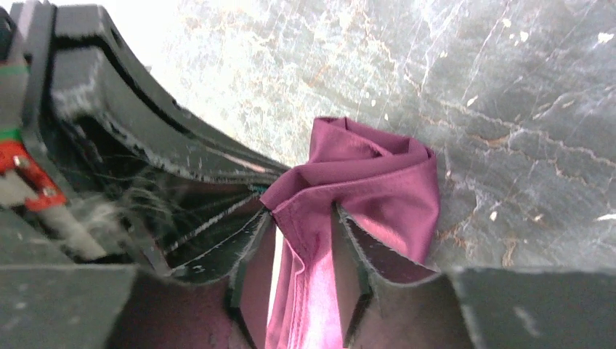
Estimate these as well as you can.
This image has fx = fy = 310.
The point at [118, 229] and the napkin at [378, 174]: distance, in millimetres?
101 mm
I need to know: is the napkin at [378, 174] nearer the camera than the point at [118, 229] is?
nope
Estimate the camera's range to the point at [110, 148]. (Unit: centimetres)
8.0 cm
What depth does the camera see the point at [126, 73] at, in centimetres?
9.4 cm
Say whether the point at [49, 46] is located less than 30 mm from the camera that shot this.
nope
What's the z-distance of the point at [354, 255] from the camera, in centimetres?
8.6 cm
